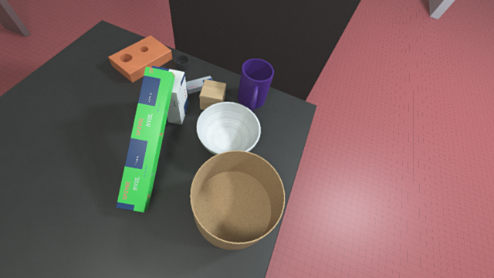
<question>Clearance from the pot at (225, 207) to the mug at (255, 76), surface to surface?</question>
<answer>4.8 inches</answer>
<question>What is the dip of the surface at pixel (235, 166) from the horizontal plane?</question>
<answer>89 degrees</answer>
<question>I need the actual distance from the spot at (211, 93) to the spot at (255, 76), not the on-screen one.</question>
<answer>4.6 inches</answer>
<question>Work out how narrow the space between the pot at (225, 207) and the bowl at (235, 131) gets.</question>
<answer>0.3 inches</answer>
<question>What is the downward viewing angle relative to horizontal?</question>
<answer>58 degrees</answer>
